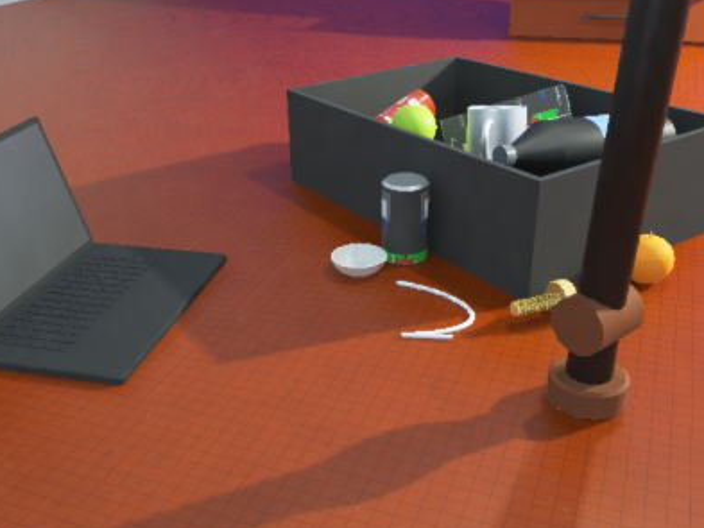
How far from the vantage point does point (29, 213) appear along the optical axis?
1118 mm

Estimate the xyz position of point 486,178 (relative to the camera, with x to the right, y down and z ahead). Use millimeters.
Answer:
(175, -112, 1075)

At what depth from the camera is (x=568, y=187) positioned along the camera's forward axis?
103.3 cm

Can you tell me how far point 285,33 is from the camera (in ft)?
9.357

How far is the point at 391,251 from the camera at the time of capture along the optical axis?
1.173 m

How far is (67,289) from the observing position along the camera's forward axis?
1103mm

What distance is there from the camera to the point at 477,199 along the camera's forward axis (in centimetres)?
110.0

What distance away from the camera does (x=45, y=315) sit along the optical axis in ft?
3.403

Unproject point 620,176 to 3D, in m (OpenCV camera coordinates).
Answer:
(0.240, -0.078, 0.741)

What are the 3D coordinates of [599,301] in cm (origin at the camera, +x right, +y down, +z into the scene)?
(24.1, 3.7, 80.1)

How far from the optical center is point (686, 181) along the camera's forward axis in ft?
3.883

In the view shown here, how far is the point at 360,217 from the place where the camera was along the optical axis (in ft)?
4.414
